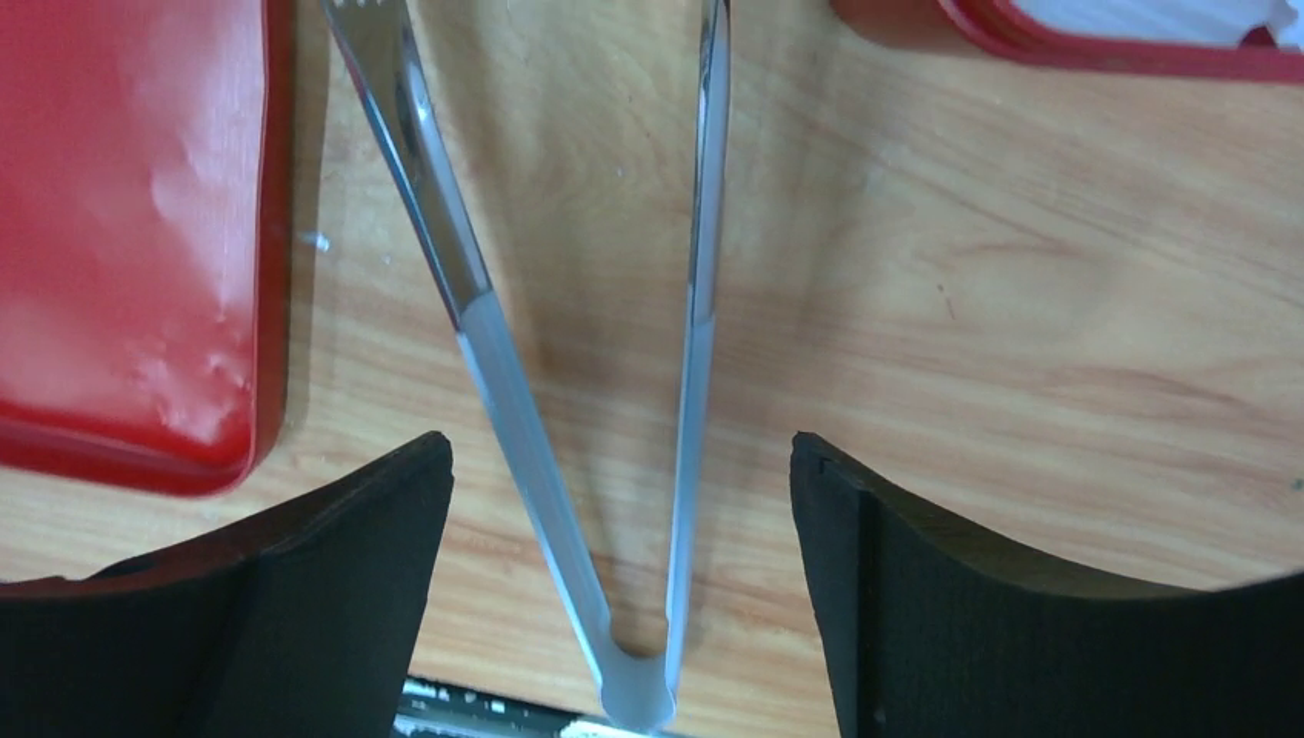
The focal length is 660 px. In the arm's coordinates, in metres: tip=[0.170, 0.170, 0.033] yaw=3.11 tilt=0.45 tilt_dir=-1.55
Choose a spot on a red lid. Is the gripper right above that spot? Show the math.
Red lid: at (142, 85)
Spot straight below the gripper: (624, 410)
Error right in the image ~ -0.095 m
Error up in the image ~ 0.077 m
Image right, in the arm's axes = (cos(yaw), sin(yaw)) = (cos(3.11), sin(3.11)) = (-1.000, 0.032)
Image up, in the arm's axes = (-sin(yaw), cos(yaw)) = (-0.032, -1.000)
Move = error right * image right + error up * image up = -0.095 * (-1.000, 0.032) + 0.077 * (-0.032, -1.000) = (0.093, -0.080) m
Goal = tip + move = (0.170, 0.170) + (0.093, -0.080) = (0.263, 0.090) m
Distance to move = sqrt(0.093**2 + (-0.080)**2) = 0.123 m
Lined up (within 0.02 m)? 0.123 >= 0.02, so no
